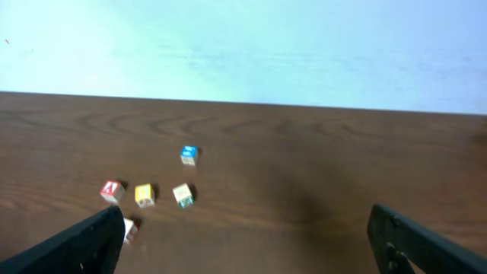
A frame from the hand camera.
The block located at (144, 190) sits 491 mm from the camera.
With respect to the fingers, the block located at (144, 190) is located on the left.
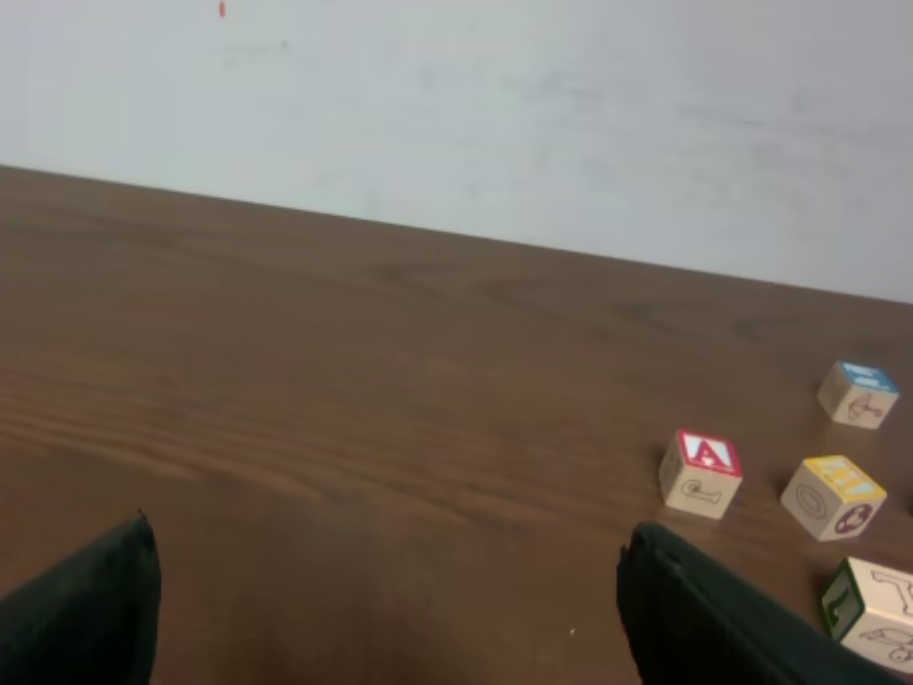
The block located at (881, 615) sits 263 mm from the camera.
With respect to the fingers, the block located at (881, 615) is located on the right.
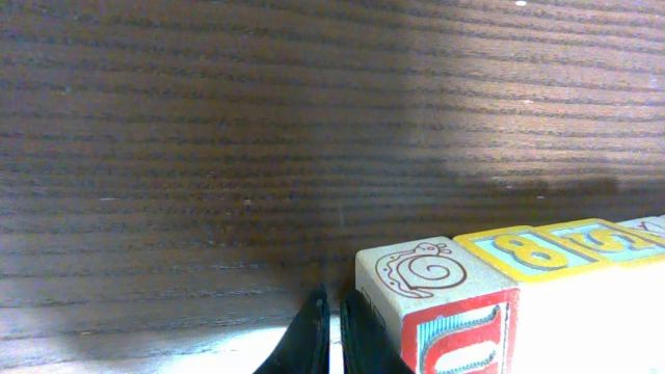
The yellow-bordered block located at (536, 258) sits 88 mm from the camera.
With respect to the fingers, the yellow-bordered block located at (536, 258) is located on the right.
